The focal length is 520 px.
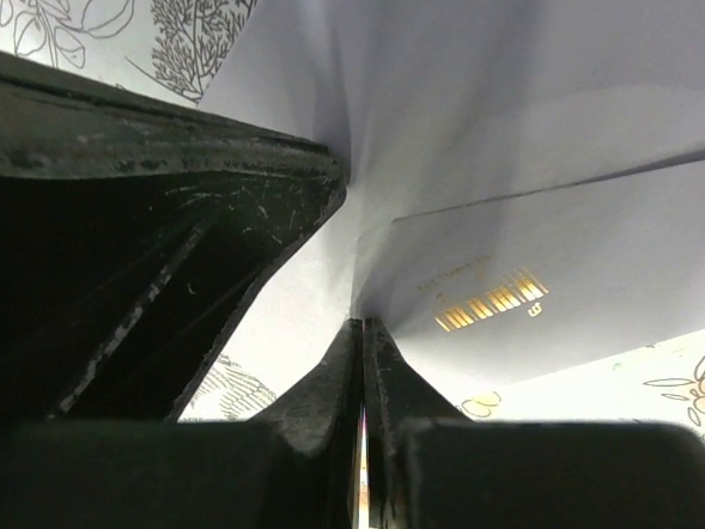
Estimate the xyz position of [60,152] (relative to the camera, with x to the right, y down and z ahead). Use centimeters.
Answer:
(-3.0, -1.2, 5.4)

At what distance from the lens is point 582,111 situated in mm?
88

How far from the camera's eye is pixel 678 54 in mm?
77

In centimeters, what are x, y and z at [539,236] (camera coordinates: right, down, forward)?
(3.9, -0.6, 10.8)

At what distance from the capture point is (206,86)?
11.9 cm

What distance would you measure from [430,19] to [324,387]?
0.219 ft

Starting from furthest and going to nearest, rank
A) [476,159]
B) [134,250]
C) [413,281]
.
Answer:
[413,281]
[476,159]
[134,250]

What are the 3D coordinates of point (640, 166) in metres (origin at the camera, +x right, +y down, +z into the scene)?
(0.051, -0.017, 0.090)

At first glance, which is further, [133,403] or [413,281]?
[413,281]

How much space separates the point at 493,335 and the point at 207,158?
88 millimetres

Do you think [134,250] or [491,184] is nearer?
[134,250]

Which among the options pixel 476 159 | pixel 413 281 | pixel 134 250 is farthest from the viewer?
pixel 413 281

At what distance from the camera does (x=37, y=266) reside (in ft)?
0.217

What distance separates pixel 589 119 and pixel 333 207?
0.054 metres

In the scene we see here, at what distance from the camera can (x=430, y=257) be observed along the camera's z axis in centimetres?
12.5

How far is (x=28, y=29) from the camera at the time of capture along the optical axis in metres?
0.130

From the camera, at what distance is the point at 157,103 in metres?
0.083

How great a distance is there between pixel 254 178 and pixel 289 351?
10.2cm

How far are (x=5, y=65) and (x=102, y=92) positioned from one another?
12 mm

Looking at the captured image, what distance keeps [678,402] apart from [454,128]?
0.089 m

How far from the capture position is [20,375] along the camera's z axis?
68mm

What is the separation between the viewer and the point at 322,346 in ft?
0.560

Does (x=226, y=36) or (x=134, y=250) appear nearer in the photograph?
(x=134, y=250)
